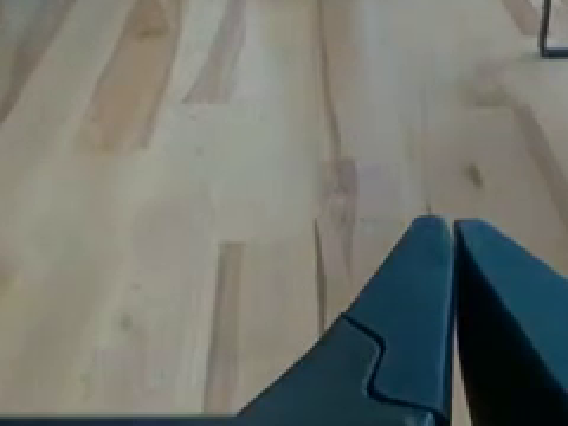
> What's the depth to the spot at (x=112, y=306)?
around 13.4 inches
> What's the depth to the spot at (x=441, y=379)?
around 2.5 inches
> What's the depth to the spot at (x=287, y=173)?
around 16.1 inches
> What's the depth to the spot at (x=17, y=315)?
around 13.3 inches
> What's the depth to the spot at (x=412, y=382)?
around 2.5 inches
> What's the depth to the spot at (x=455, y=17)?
around 21.9 inches
